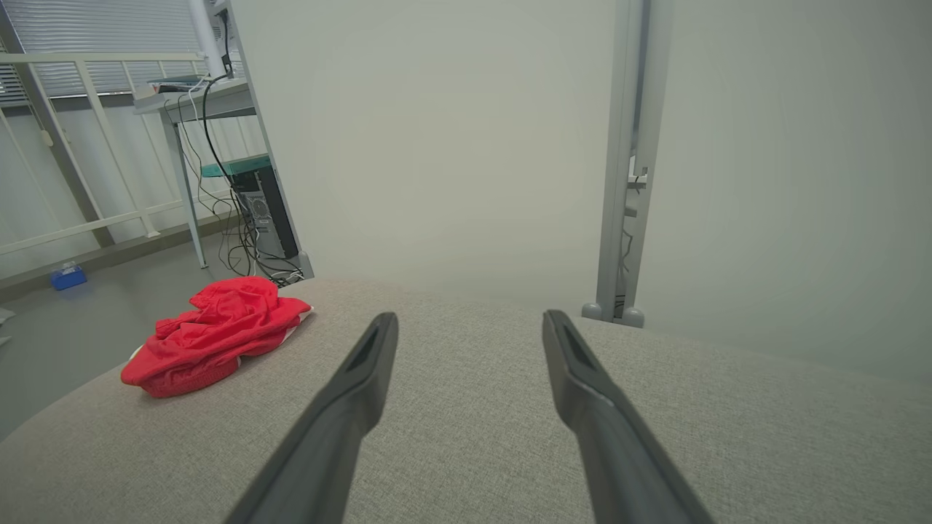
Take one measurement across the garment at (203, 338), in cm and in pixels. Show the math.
Physical size ≈ 19.9 cm
Edges: (127, 383), (277, 296)
Size in the image = √((277 - 127)² + (383 - 296)²) = 173 px
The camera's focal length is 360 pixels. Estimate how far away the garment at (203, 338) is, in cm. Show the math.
Distance = focal length × physical size / size in the image = 360 × 19.9 / 173 = 41.4 cm
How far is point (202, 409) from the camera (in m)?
0.35
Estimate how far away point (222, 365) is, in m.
0.38
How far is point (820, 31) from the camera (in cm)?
40.8
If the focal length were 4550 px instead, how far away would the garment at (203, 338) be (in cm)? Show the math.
Distance = focal length × physical size / size in the image = 4550 × 19.9 / 173 = 523.4 cm
